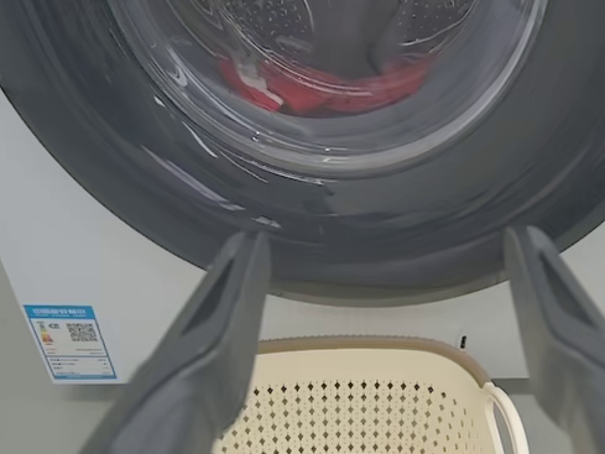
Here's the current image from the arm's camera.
How far does the camera sit from the clothes at pixel (328, 88) (cm)?

48.6 cm

If I'm looking through this camera, how far away is pixel (46, 168) (cm)?

51.2 cm

How far do you reckon the clothes at pixel (328, 88) is from pixel (340, 428) (cm)?

30.4 cm

Estimate depth: pixel (584, 8). Answer in cm.

36.0 cm

Of pixel (212, 192) and pixel (340, 428), is the latter farther from the camera?

yes

Find out if pixel (438, 217) is farther than 70 cm from the camera

no

Pixel (12, 306) and pixel (43, 424): which is further from the camera?

pixel (12, 306)

